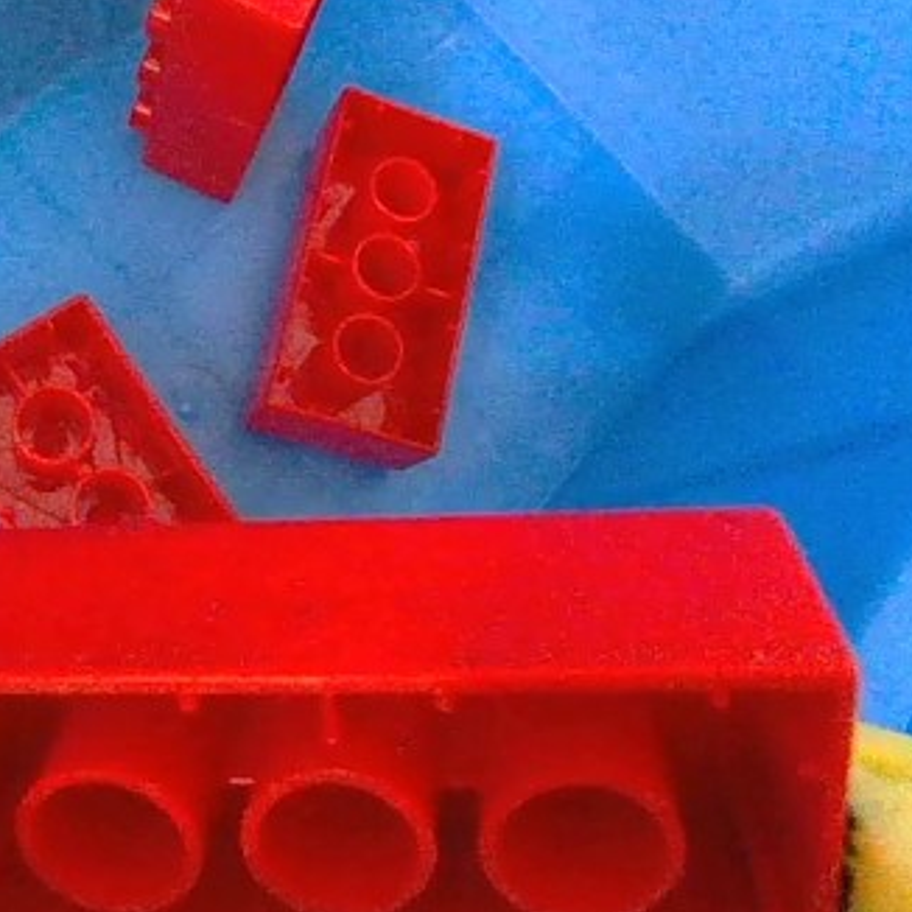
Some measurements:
<question>From the tips of the fingers, how far is it to the red brick at (351, 658)? In cm, please. No need to be exact. Digits only.</question>
<answer>3</answer>
